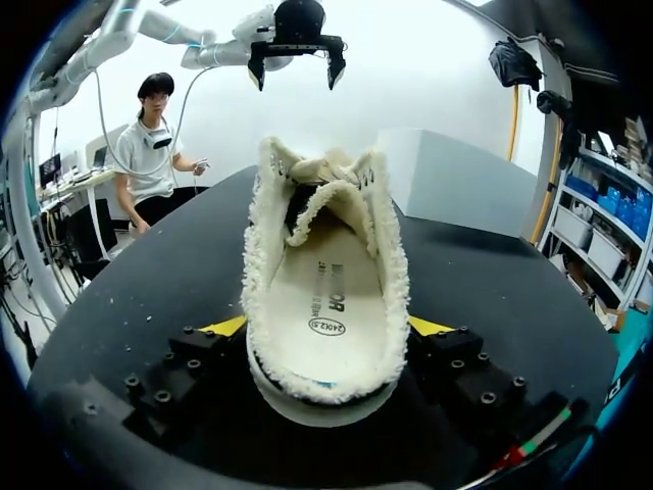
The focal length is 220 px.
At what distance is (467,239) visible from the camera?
10.86 inches

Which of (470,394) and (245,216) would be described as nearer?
(470,394)

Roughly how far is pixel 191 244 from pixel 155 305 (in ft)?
0.300

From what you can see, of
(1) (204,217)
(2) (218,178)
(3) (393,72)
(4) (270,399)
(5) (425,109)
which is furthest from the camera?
(2) (218,178)

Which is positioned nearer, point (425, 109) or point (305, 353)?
point (305, 353)

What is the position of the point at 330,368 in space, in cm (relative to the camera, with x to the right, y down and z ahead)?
(0.1, 4.7, 7.2)

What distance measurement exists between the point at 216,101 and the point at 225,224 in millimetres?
1468

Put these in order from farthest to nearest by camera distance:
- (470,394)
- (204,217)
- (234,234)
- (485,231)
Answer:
(485,231) → (204,217) → (234,234) → (470,394)

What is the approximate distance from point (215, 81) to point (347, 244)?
1.663m

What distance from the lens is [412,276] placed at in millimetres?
185

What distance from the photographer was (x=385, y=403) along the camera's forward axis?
0.274 feet

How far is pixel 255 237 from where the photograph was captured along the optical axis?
0.311ft

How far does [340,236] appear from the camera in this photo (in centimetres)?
16.3

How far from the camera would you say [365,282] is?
0.126 m

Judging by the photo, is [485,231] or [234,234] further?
[485,231]

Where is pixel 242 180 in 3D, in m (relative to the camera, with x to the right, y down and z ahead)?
(-0.194, -0.144, 0.447)

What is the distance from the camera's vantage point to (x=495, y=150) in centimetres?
120.3

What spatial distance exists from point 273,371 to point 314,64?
1.564m

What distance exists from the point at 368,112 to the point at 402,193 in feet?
3.816

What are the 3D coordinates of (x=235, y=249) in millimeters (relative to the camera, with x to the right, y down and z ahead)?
(-90, 6, 195)

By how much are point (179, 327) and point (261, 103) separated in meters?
1.490

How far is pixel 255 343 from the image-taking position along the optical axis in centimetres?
6.7

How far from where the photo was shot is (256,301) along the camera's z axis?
0.257 ft
